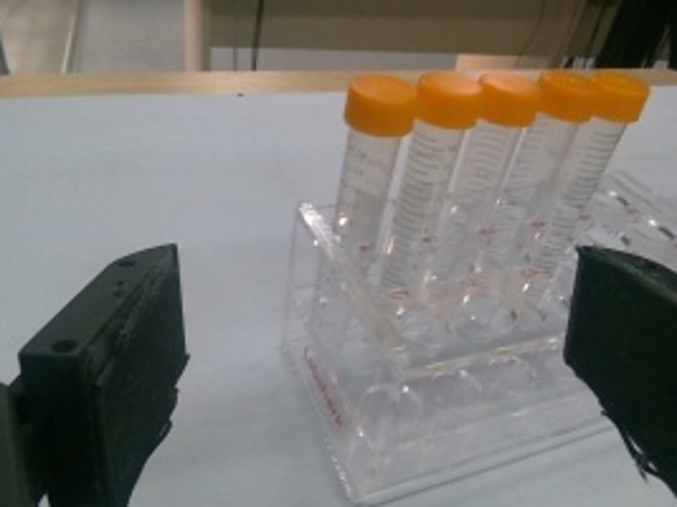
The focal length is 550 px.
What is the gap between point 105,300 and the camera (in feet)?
0.25

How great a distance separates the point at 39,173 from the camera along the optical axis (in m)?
0.31

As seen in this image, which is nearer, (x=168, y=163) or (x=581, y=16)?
(x=168, y=163)

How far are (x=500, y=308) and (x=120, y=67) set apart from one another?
2.38 metres

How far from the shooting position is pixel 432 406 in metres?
0.20

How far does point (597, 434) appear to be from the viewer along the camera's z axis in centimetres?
22.4

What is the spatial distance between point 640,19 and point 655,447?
1664 mm

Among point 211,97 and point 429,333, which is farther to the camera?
point 211,97

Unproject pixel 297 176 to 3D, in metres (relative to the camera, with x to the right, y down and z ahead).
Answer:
(-0.026, -0.049, 0.353)

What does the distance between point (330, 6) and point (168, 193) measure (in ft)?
4.62

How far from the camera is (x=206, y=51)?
1557 mm

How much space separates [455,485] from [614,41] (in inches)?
63.29

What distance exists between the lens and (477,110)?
6.72 inches

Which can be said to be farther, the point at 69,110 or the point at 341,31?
the point at 341,31

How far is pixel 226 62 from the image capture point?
158.0 cm

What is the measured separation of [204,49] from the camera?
155.1 centimetres

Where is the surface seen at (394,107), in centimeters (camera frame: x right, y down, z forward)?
(1.6, -4.1, 15.7)
